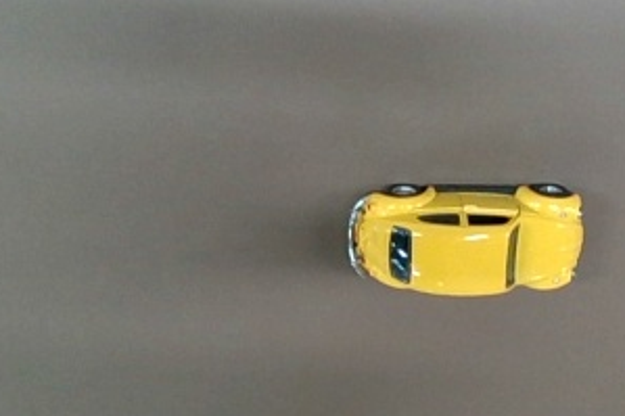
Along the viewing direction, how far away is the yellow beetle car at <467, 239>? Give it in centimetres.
The depth is 35.5 cm.
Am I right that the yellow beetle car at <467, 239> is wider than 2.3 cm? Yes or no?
yes
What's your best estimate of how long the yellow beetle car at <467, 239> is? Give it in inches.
About 4.3 in.
